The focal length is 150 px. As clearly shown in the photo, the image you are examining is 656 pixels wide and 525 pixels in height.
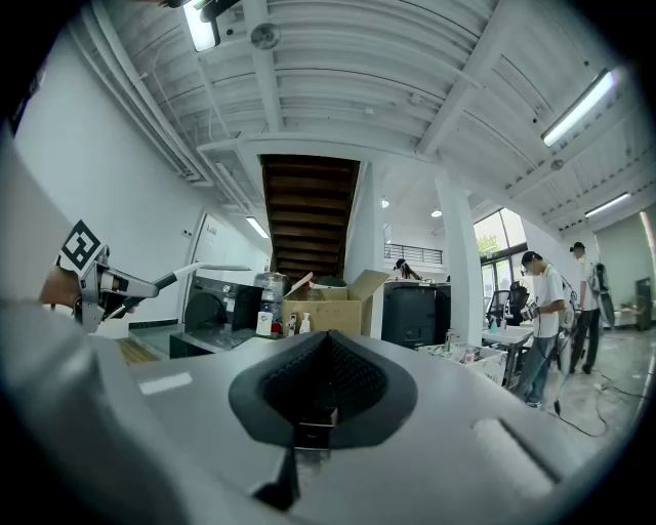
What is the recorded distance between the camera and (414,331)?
1.25 meters

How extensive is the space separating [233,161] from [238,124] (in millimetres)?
592

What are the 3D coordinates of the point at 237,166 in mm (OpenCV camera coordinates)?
(-1343, -1348, 1903)

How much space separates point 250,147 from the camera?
56.06 inches

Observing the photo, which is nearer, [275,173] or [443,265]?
[275,173]

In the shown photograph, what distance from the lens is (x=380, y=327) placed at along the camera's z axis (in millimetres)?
1184

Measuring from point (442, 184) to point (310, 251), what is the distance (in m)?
2.31

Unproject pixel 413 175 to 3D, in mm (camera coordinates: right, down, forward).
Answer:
(2651, -2566, 4162)

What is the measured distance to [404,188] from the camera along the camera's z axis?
4753 millimetres

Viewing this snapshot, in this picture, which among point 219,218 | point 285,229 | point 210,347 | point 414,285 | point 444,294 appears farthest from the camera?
point 219,218

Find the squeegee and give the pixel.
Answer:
[189, 270]

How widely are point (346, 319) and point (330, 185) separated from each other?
170.6 cm

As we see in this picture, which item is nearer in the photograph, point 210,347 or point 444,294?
point 210,347

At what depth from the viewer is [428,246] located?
6.27 meters

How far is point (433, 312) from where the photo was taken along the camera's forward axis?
132.5cm

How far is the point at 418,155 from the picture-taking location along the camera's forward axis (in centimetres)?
138.1

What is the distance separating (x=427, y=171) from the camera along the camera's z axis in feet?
4.98

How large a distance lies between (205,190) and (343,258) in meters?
2.91
